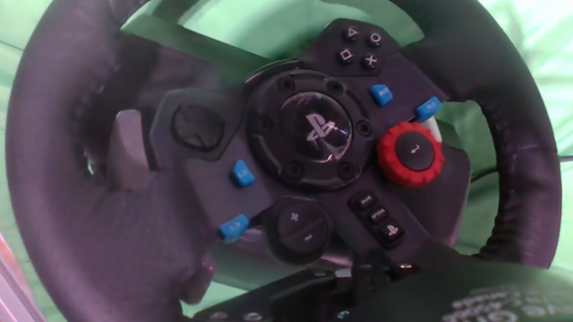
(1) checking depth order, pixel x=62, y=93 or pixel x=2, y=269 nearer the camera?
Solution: pixel x=62, y=93
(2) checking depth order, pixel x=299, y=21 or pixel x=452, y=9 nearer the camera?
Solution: pixel x=452, y=9
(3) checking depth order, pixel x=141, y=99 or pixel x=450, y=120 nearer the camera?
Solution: pixel x=141, y=99
